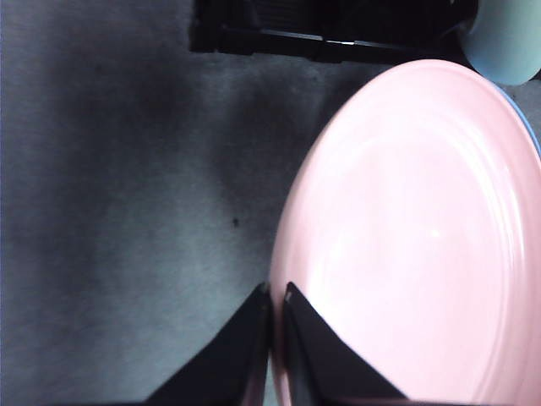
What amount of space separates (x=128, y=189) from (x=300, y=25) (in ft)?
0.547

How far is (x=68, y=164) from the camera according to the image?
21.9 centimetres

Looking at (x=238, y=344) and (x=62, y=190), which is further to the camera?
(x=62, y=190)

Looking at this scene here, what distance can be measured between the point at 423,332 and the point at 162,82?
0.209 meters

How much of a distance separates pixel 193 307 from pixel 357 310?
11.5 cm

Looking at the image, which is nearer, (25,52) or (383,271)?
(383,271)

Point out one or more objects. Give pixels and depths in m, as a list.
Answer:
- pale green plate (507, 42): 0.228 m
- black plastic rack (338, 30): 0.265 m

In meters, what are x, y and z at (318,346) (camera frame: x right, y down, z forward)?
(0.009, 0.031, 0.084)

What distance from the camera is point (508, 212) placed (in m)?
0.222

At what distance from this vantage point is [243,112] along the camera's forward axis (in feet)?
0.863

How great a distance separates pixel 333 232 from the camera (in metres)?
0.160

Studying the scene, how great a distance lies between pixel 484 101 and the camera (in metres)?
0.197

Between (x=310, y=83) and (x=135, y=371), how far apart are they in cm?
22.4

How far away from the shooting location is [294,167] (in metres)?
0.274

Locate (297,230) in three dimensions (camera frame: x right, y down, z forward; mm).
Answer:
(8, 10, 138)

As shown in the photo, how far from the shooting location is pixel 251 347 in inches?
3.36

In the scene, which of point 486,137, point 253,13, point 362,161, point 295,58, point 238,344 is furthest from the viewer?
point 295,58

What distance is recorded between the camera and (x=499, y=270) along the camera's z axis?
8.77 inches
